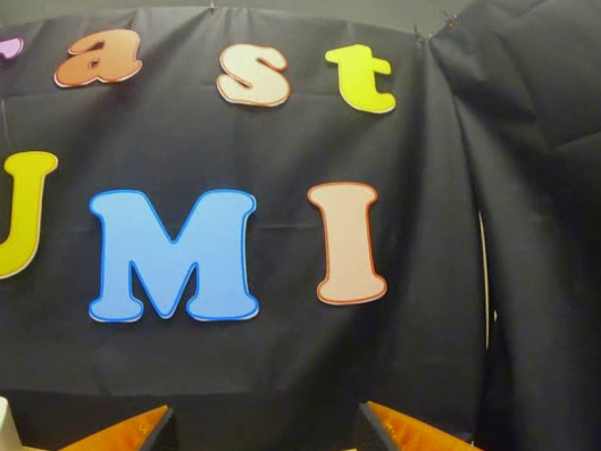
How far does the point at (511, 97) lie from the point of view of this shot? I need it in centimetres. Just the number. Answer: 75
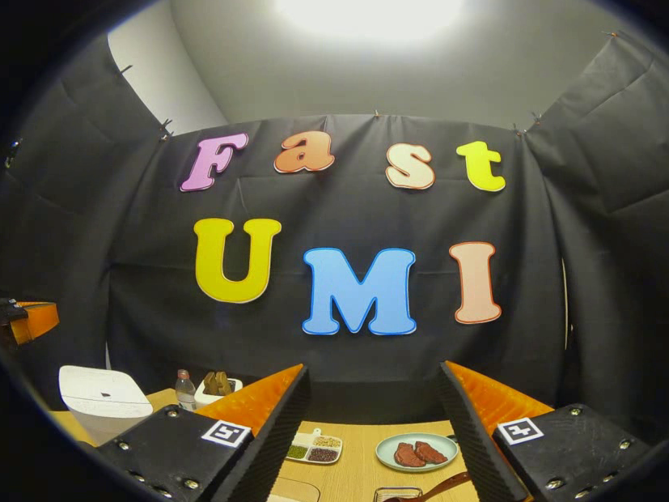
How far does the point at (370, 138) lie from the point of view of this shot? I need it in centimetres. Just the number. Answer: 95
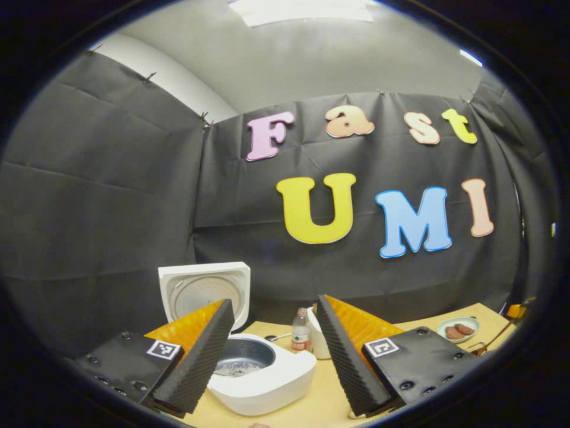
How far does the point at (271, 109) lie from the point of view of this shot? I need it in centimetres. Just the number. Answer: 106
